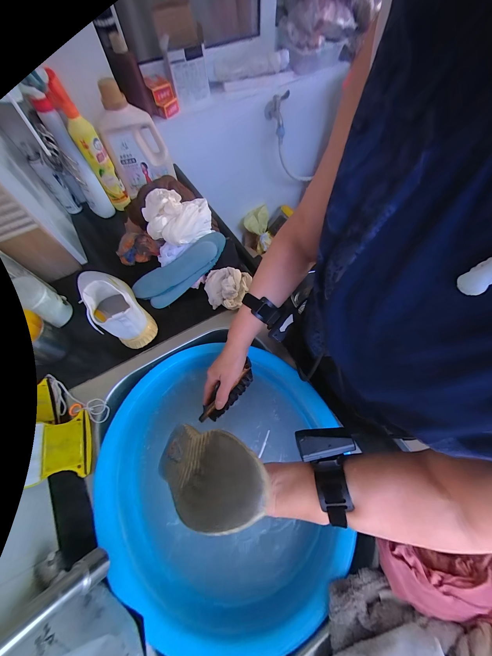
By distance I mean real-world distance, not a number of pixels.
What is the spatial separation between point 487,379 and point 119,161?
85.1 cm

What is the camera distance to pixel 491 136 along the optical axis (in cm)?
11.8

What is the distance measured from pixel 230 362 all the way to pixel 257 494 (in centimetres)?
21.2

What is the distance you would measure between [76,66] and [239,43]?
508 mm

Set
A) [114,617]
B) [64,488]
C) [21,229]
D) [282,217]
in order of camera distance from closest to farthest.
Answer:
[114,617], [64,488], [21,229], [282,217]

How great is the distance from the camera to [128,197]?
689 mm

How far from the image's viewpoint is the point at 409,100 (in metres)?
0.143

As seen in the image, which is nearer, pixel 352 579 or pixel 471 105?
pixel 471 105

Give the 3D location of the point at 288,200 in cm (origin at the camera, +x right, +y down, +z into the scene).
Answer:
(25.6, -76.8, 134.9)

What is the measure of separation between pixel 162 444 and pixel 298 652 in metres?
0.367

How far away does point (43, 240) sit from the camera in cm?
51.0

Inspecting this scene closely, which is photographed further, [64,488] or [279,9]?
[279,9]

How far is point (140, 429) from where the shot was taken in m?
0.476

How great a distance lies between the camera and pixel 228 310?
0.545 metres

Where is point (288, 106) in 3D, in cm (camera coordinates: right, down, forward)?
(14.7, -76.8, 77.6)

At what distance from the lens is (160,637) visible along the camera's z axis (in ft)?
1.010

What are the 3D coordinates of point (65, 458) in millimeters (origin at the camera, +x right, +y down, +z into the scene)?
(-307, 223, 381)

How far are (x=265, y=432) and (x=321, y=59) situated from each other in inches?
45.72

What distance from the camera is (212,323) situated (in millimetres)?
543

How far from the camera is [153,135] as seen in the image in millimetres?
627

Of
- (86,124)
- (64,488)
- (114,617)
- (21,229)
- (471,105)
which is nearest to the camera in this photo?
(471,105)

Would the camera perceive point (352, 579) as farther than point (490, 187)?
Yes

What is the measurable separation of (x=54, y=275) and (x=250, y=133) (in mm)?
872
